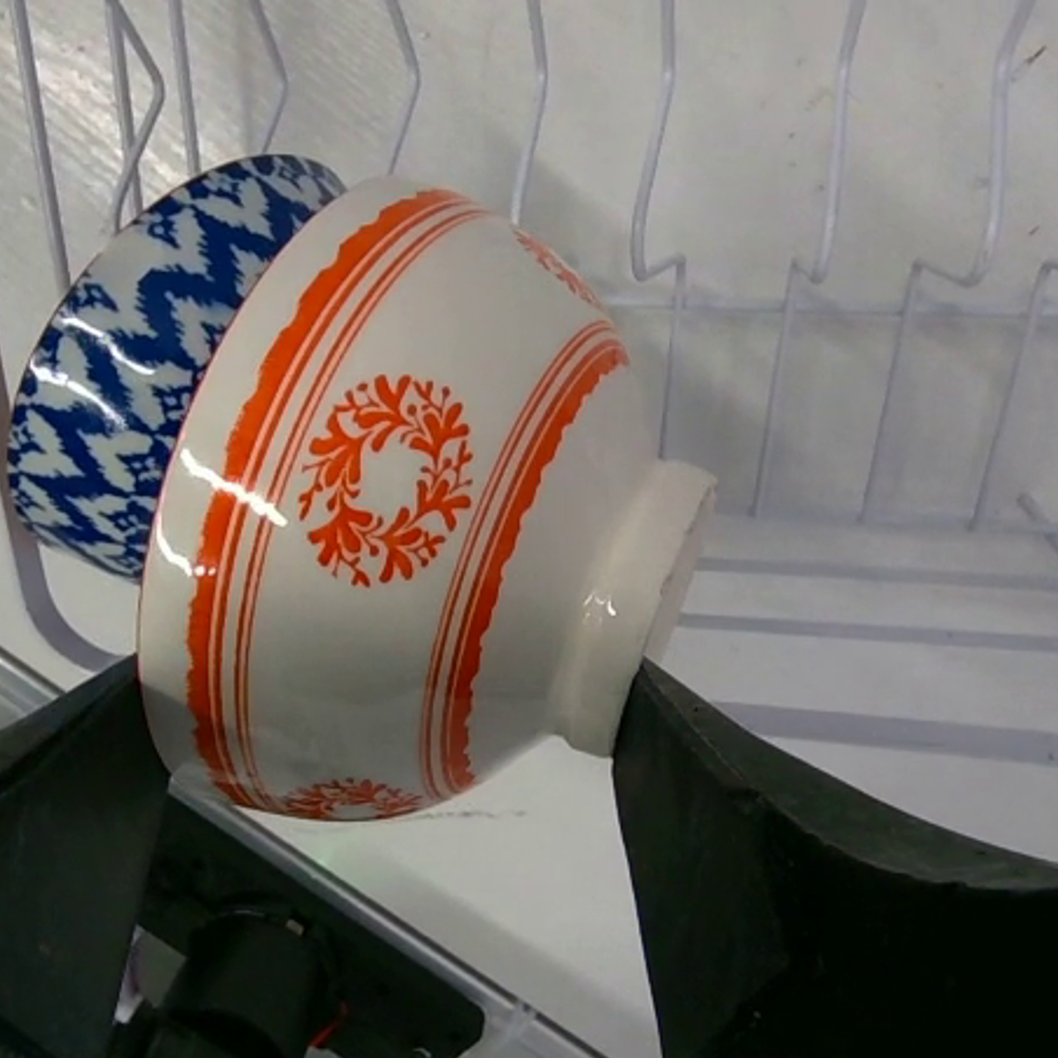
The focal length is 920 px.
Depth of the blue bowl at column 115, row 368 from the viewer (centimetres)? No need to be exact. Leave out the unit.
18
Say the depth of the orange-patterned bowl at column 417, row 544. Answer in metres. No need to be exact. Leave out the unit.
0.12
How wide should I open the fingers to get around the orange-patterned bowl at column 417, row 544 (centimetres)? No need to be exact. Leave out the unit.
7
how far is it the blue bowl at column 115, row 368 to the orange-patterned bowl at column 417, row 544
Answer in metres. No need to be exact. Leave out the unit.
0.10
